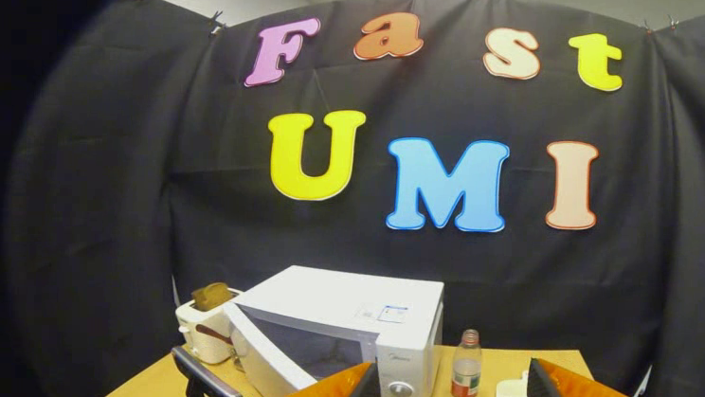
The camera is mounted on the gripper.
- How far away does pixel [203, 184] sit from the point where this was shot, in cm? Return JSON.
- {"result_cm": 100.1}
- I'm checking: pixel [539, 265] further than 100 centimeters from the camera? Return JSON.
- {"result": false}
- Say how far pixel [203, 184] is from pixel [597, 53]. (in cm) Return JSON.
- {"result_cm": 144.4}
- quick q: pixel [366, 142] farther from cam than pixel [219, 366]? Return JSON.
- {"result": true}
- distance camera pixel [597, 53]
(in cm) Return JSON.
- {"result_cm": 67.4}
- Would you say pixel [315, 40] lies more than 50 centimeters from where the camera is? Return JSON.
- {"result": true}
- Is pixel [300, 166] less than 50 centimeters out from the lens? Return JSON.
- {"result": false}
